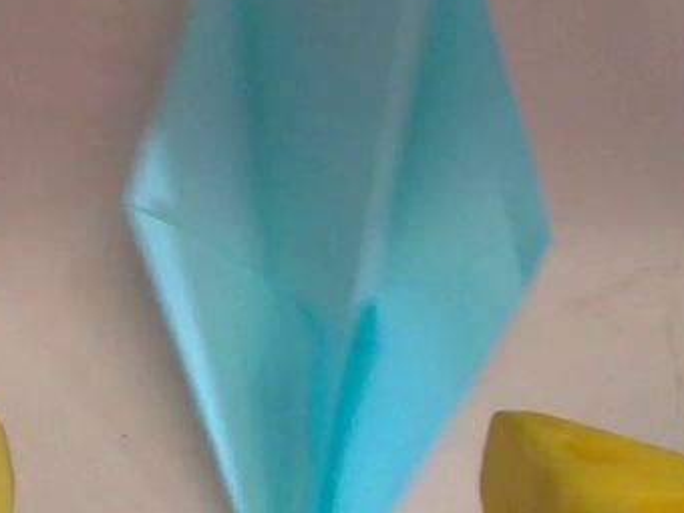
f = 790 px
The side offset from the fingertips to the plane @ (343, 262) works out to 3 cm to the right.
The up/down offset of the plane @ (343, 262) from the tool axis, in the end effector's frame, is 6 cm down.
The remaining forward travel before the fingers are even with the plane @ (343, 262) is 13 cm.
